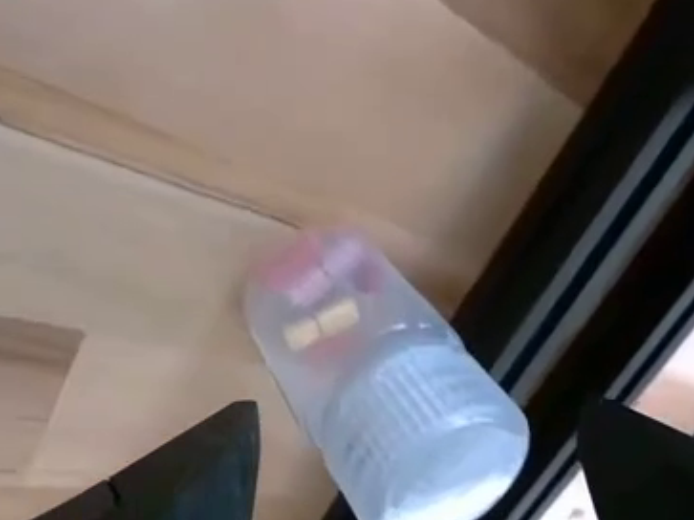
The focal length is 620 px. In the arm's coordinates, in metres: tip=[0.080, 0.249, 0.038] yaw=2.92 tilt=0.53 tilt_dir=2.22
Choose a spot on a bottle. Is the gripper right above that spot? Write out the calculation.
Bottle: pixel (415, 425)
Spot straight below the gripper: (431, 421)
Gap right in the picture ≈ -0.005 m
Gap up in the picture ≈ 0.006 m
Picture right, in the arm's axes = (cos(yaw), sin(yaw)) = (cos(2.92), sin(2.92)) = (-0.976, 0.220)
Picture up, in the arm's axes = (-sin(yaw), cos(yaw)) = (-0.220, -0.976)
Move = gap right × picture right + gap up × picture up = -0.005 × (-0.976, 0.220) + 0.006 × (-0.220, -0.976) = (0.004, -0.007) m
Goal = tip + move = (0.080, 0.249) + (0.004, -0.007) = (0.084, 0.242) m
Length of the move = √(0.004² + (-0.007)²) = 0.008 m
Lined up (within 0.02 m)? 0.008 < 0.02, so yes
